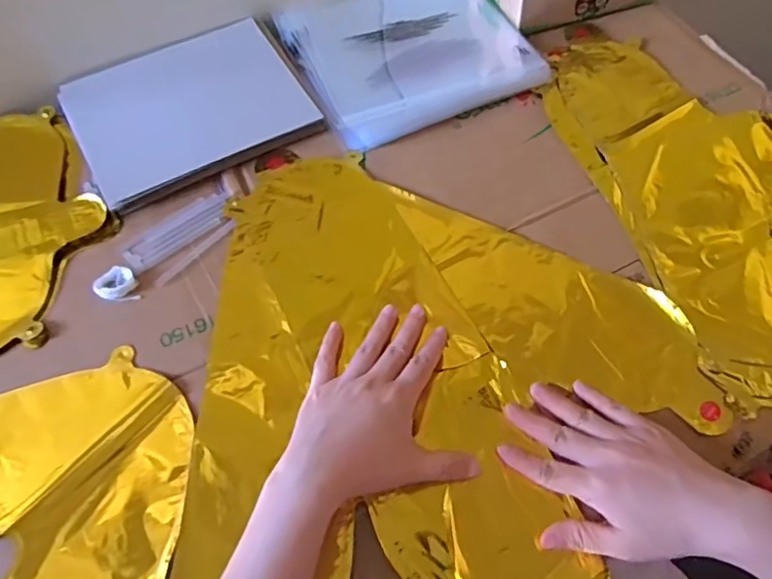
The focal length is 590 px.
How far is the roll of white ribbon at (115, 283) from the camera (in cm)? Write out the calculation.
Edge pixels: (92, 284), (138, 284)
Actual size ≈ 3.6 cm
Size in the image = 138 − 92 = 46 px
Depth = focal length × actual size / size in the image = 590 × 3.6 / 46 = 46.2 cm
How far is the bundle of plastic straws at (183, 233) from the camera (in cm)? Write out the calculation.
Edge pixels: (124, 260), (231, 196)
Actual size ≈ 10.3 cm
Size in the image = √((231 − 124)² + (260 − 196)²) = 125 px
Depth = focal length × actual size / size in the image = 590 × 10.3 / 125 = 48.6 cm
